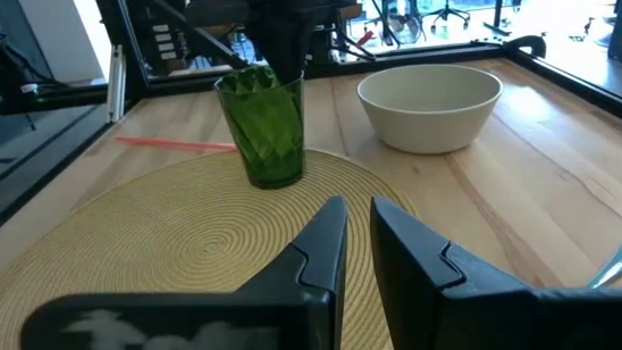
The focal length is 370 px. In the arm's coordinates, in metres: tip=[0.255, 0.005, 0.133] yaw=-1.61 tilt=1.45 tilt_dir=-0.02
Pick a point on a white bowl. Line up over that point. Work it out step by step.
White bowl: pixel (428, 102)
Where the gripper would land: below the image
Gap right in the image ~ 0.109 m
Gap up in the image ~ 0.403 m
Image right, in the arm's axes = (cos(yaw), sin(yaw)) = (cos(-1.61), sin(-1.61)) = (-0.039, -0.999)
Image up, in the arm's axes = (-sin(yaw), cos(yaw)) = (0.999, -0.039)
Move = gap right * image right + gap up * image up = 0.109 * (-0.039, -0.999) + 0.403 * (0.999, -0.039) = (0.398, -0.125) m
New position = tip + move = (0.255, 0.005) + (0.398, -0.125) = (0.653, -0.120) m
Length of the move = sqrt(0.398**2 + (-0.125)**2) = 0.417 m
Lined up before moving (within 0.02 m)? 0.417 >= 0.02, so no
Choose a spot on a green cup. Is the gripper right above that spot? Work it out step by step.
Green cup: pixel (261, 102)
Where the gripper would land: below the image
Gap right in the image ~ -0.078 m
Gap up in the image ~ 0.225 m
Image right, in the arm's axes = (cos(yaw), sin(yaw)) = (cos(-1.61), sin(-1.61)) = (-0.039, -0.999)
Image up, in the arm's axes = (-sin(yaw), cos(yaw)) = (0.999, -0.039)
Move = gap right * image right + gap up * image up = -0.078 * (-0.039, -0.999) + 0.225 * (0.999, -0.039) = (0.228, 0.069) m
New position = tip + move = (0.255, 0.005) + (0.228, 0.069) = (0.483, 0.074) m
Length of the move = sqrt(0.228**2 + 0.069**2) = 0.238 m
Lined up (within 0.02 m)? 0.238 >= 0.02, so no
